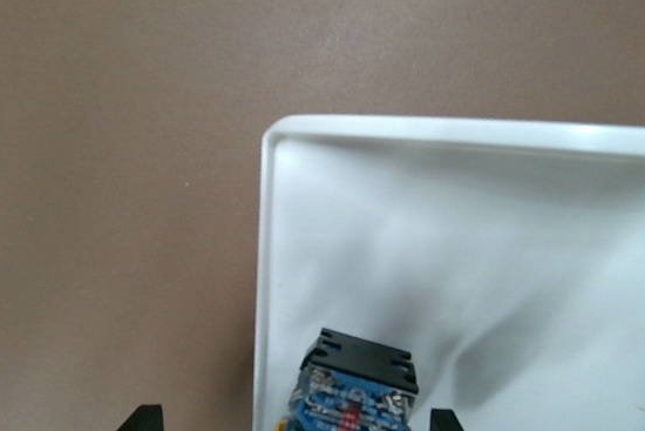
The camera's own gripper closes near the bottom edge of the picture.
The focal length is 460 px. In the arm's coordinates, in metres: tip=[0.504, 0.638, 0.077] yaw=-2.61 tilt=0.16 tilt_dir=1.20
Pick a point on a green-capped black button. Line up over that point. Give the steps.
Green-capped black button: pixel (347, 415)
Spot straight below the gripper: (300, 419)
Error right in the image ≈ 0.019 m
Error up in the image ≈ 0.012 m
Image right, in the arm's axes = (cos(yaw), sin(yaw)) = (cos(-2.61), sin(-2.61)) = (-0.862, -0.507)
Image up, in the arm's axes = (-sin(yaw), cos(yaw)) = (0.507, -0.862)
Move = error right * image right + error up * image up = 0.019 * (-0.862, -0.507) + 0.012 * (0.507, -0.862) = (-0.010, -0.020) m
New position = tip + move = (0.504, 0.638) + (-0.010, -0.020) = (0.494, 0.618) m
Distance to move = sqrt((-0.010)^2 + (-0.020)^2) = 0.022 m
Lined up before the move (within 0.02 m)? 0.022 >= 0.02, so no
